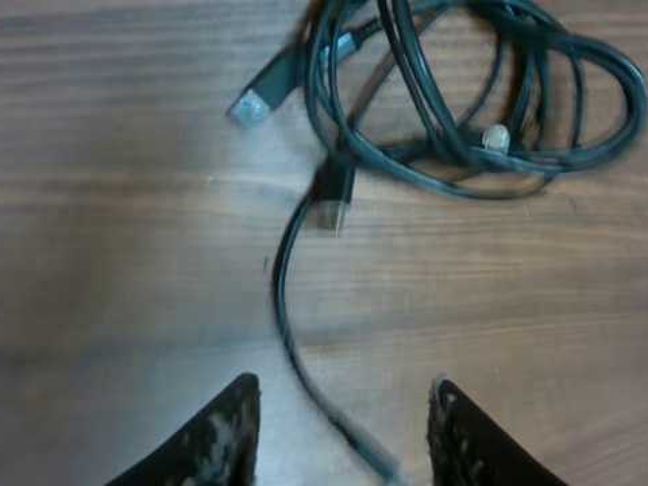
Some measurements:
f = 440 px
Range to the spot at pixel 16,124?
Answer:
It's roughly 17.4 cm from the lens.
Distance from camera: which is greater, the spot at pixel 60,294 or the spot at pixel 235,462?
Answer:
The spot at pixel 60,294 is the farther one.
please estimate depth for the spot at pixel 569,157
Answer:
It's 19.7 cm away.
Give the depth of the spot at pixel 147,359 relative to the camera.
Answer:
Roughly 20.3 cm.
